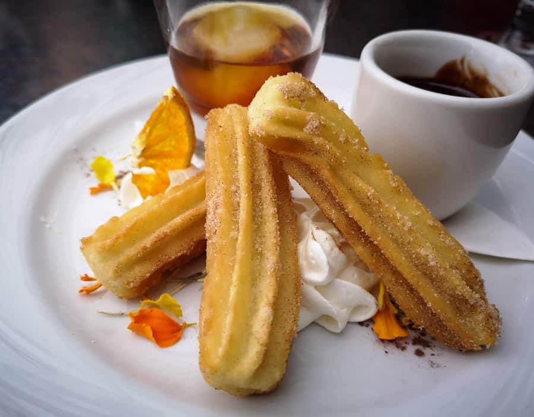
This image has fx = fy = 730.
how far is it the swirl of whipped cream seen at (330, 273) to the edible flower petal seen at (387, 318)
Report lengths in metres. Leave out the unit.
0.027

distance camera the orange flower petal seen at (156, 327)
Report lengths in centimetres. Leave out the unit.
25.8

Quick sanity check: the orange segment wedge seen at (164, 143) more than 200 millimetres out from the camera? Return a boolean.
True

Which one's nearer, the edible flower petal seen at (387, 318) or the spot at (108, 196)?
edible flower petal seen at (387, 318)

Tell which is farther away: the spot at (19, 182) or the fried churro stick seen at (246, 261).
spot at (19, 182)

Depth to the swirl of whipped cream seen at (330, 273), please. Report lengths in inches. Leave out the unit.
10.4

